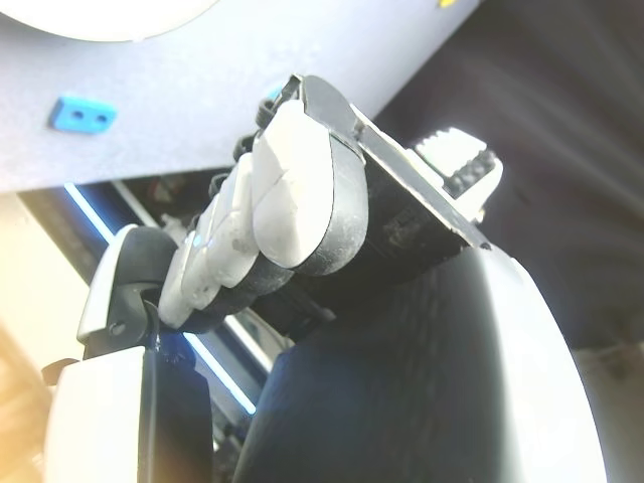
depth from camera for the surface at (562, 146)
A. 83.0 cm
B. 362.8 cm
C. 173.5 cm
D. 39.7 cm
A
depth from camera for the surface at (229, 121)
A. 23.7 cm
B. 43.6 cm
B
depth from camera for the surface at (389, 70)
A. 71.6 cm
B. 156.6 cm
A
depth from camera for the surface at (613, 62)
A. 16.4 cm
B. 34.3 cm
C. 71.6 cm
C
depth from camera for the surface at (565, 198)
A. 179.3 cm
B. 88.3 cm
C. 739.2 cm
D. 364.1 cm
B
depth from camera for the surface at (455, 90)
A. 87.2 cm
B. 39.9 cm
A
